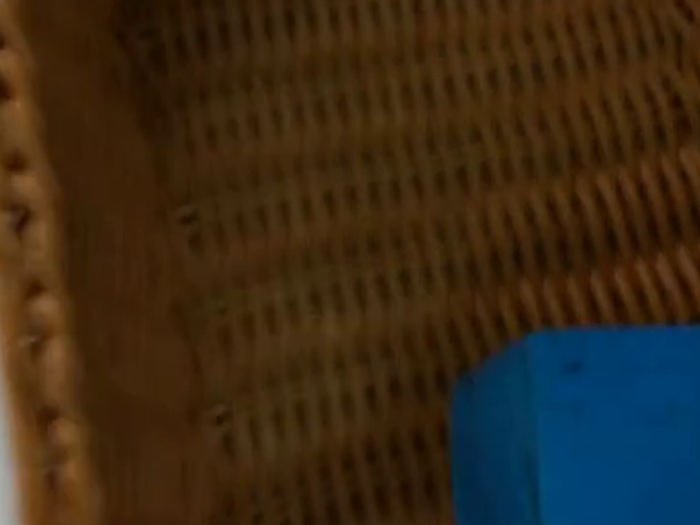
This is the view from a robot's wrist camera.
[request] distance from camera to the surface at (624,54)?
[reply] 28.1 cm
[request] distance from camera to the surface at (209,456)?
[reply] 23.2 cm
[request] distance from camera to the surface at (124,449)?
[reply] 19.2 cm
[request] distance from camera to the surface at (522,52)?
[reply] 27.8 cm
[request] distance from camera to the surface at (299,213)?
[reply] 25.7 cm
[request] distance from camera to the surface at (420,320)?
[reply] 24.9 cm
